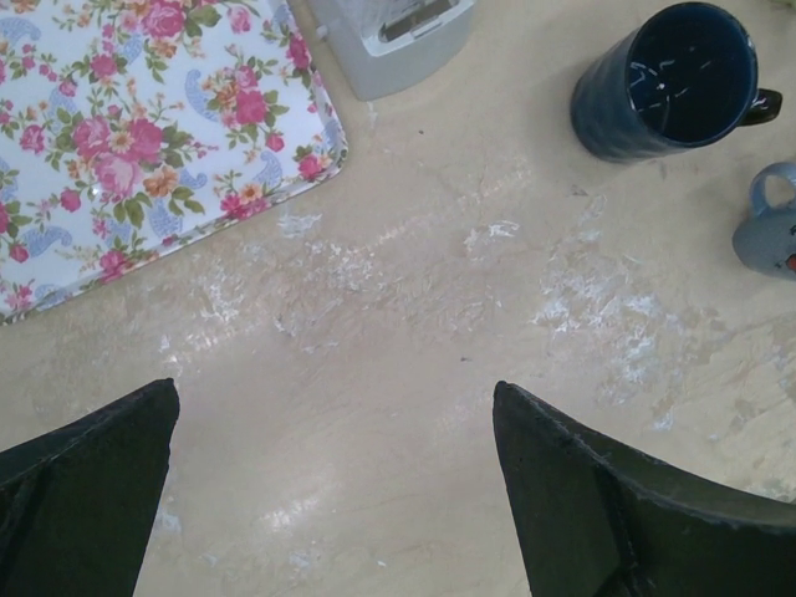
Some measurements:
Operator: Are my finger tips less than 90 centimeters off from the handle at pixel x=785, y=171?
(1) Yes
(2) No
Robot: (1) Yes
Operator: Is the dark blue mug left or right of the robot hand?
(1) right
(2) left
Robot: (1) right
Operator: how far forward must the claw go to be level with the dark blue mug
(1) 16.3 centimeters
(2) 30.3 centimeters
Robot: (2) 30.3 centimeters
